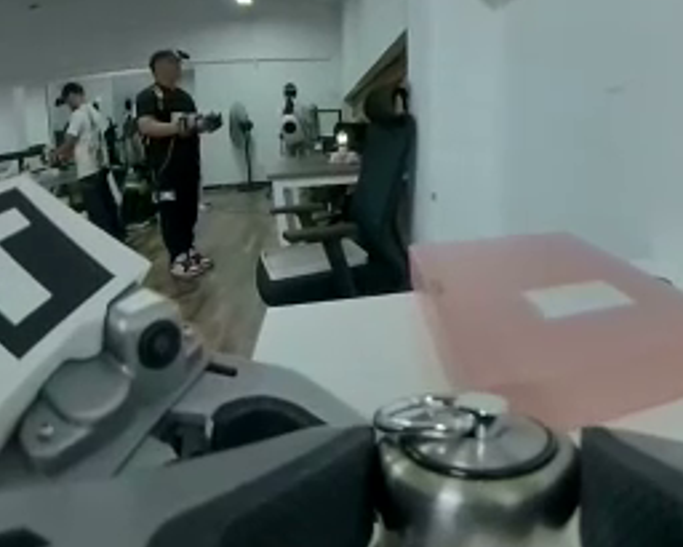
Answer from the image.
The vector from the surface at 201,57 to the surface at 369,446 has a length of 555 centimetres.
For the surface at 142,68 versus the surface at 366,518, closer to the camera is the surface at 366,518.
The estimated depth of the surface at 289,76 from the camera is 465 centimetres.
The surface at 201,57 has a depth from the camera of 466 centimetres.
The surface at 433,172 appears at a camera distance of 118 centimetres.
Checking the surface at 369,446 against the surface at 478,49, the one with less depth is the surface at 369,446.
